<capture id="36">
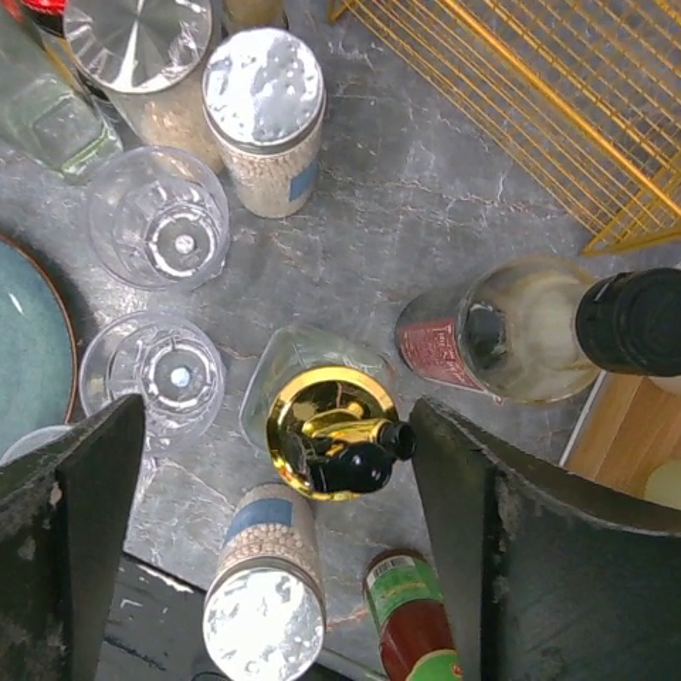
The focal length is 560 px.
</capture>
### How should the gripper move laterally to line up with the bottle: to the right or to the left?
right

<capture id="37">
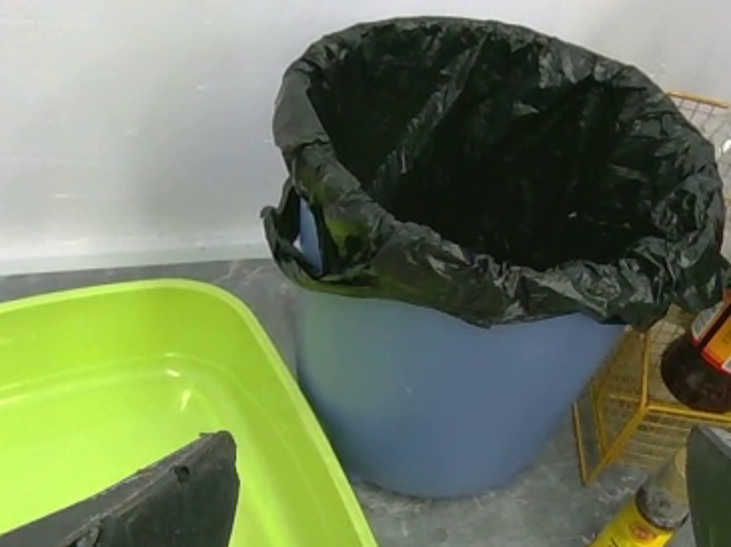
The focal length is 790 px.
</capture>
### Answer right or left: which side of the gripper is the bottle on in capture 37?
right

